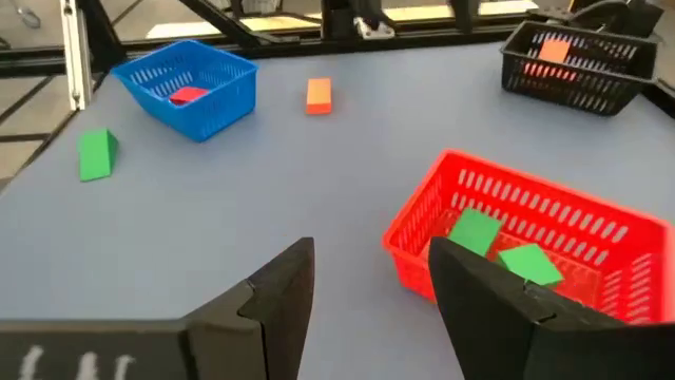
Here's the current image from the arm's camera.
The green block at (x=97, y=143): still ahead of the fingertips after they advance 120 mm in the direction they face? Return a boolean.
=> True
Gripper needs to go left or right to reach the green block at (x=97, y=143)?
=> Left.
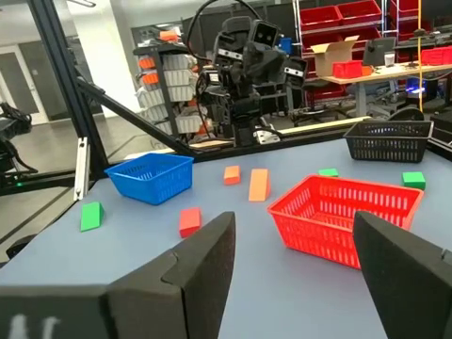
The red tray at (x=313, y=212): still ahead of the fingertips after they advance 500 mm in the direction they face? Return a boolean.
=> False
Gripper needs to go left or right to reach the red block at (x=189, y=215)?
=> Left.
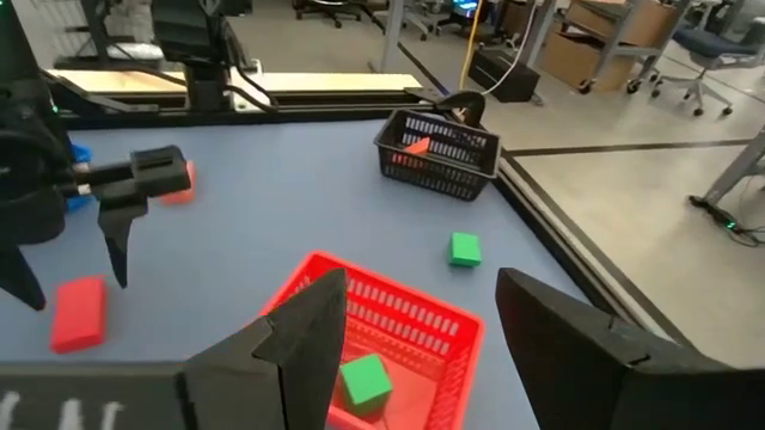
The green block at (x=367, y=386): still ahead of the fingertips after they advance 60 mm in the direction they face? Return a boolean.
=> True
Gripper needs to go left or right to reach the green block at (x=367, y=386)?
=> Left.
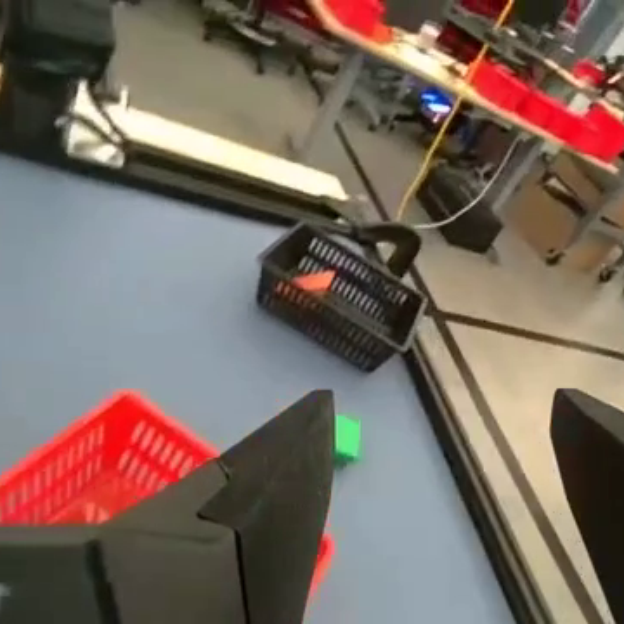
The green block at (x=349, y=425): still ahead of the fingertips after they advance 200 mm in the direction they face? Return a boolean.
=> True
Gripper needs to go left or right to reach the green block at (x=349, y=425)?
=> Left.
